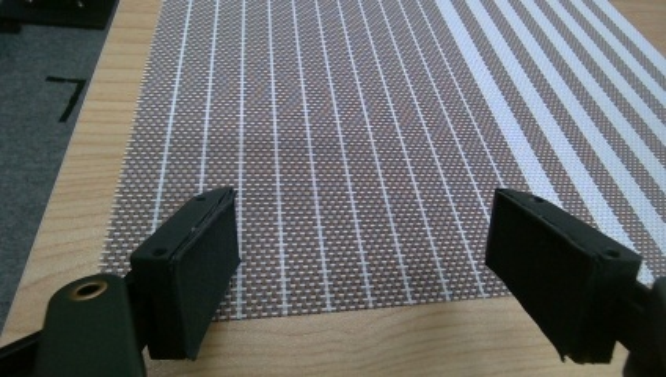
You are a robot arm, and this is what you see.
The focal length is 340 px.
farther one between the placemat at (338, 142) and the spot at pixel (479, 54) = The spot at pixel (479, 54).
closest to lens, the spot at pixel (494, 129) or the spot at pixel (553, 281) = The spot at pixel (553, 281).
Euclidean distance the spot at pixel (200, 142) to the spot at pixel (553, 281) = 11.6 cm.
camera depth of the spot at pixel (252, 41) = 16.0 cm.
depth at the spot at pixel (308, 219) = 11.6 cm.
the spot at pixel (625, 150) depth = 16.2 cm.
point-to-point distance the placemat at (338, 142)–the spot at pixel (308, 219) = 3.7 cm.
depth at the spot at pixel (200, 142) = 12.6 cm.
